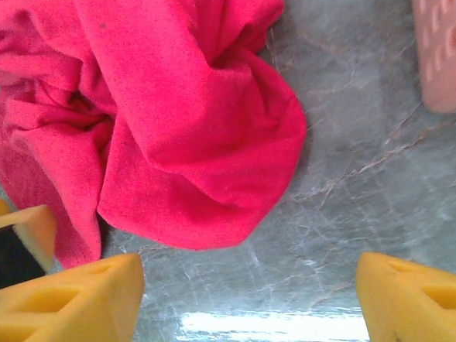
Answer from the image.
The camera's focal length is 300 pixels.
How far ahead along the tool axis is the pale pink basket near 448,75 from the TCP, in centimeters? 2.4 centimeters
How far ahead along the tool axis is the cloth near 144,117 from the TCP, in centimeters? 5.3 centimeters
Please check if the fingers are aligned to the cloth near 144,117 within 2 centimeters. no
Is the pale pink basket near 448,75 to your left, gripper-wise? no
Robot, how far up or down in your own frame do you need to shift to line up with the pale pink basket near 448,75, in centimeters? up 5.4 centimeters
